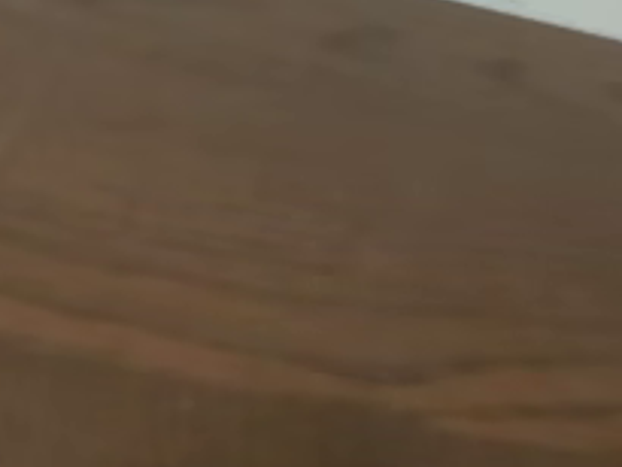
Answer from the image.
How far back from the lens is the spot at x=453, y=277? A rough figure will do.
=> 40 cm.
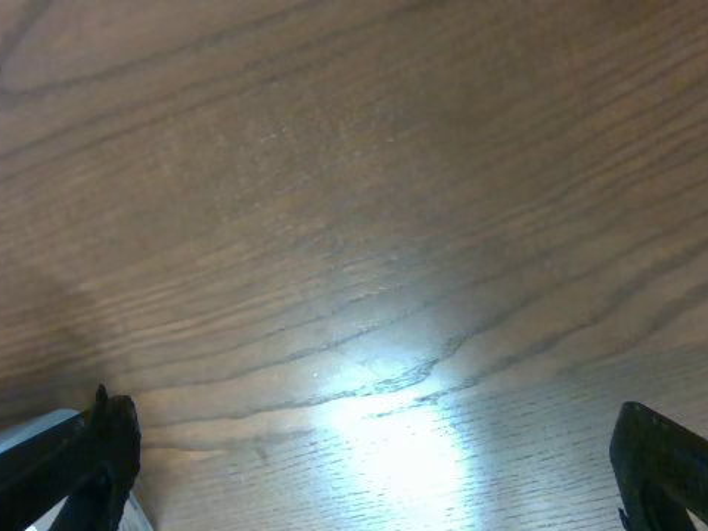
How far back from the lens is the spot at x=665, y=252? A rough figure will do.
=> 22 cm.
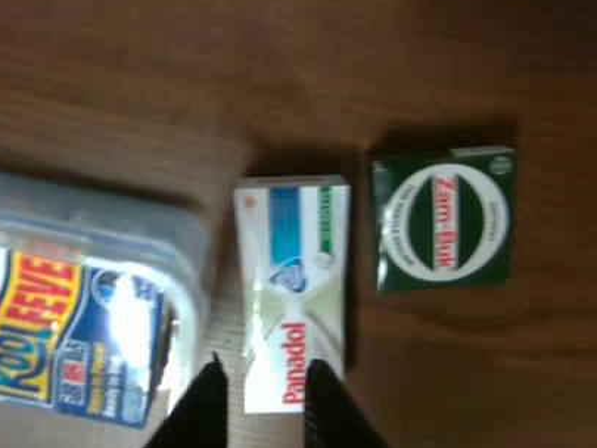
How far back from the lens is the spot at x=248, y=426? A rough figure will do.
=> 28 cm.
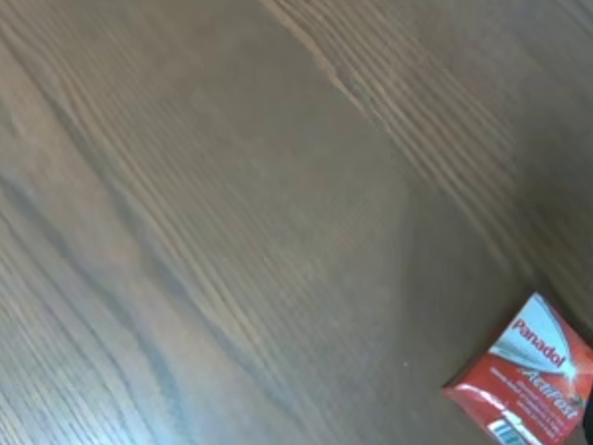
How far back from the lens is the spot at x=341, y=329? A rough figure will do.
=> 46 cm.
